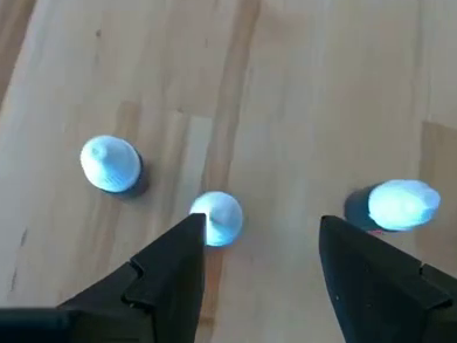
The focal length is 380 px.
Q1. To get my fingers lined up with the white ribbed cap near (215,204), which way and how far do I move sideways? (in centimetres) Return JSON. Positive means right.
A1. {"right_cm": -2}

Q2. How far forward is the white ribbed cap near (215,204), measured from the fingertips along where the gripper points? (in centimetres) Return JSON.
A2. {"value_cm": 4}

